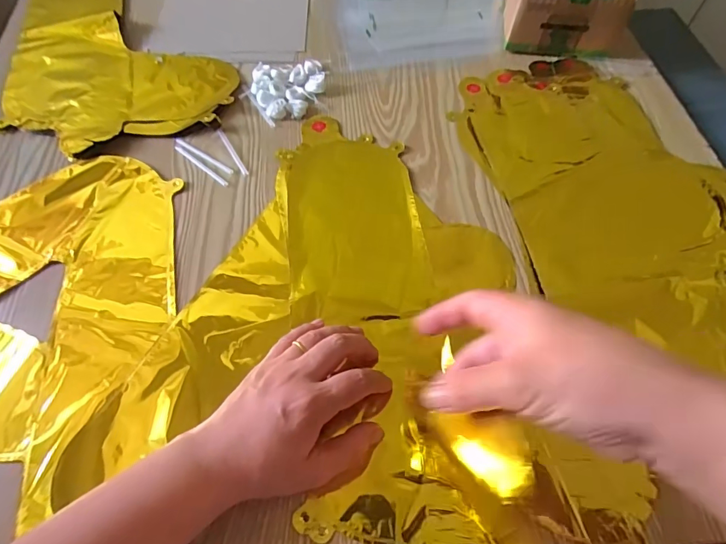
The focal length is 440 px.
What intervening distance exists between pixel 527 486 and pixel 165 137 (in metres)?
0.48

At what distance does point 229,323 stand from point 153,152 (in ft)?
0.77

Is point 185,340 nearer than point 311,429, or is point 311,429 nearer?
point 311,429

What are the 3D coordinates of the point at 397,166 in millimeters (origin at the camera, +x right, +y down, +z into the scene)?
(34, -108, 450)

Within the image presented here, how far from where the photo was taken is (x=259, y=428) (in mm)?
276

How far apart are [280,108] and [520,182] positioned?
272 mm

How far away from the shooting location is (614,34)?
20.60 inches

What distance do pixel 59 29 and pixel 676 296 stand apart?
78.2 centimetres

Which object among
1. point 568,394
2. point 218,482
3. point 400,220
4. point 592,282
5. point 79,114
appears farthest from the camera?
point 79,114

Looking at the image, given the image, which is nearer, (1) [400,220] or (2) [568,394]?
(2) [568,394]

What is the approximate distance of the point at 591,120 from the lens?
1.566ft

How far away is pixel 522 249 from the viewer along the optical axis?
15.77 inches

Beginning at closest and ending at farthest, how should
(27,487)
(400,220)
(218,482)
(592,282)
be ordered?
1. (218,482)
2. (27,487)
3. (592,282)
4. (400,220)

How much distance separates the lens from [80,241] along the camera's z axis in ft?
1.35

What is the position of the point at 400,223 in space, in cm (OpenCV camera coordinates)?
(3.5, -4.6, 41.5)

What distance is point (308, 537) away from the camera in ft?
0.94

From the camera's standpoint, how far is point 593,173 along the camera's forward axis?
43.6cm

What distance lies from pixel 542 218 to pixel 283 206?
24.5cm

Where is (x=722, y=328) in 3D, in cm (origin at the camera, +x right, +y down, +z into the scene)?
(28.7, 4.5, 36.0)

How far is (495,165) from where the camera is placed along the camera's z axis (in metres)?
0.46

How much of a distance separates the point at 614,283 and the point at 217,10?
65.5cm

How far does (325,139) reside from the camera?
476 mm

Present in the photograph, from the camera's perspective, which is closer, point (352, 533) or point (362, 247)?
point (352, 533)
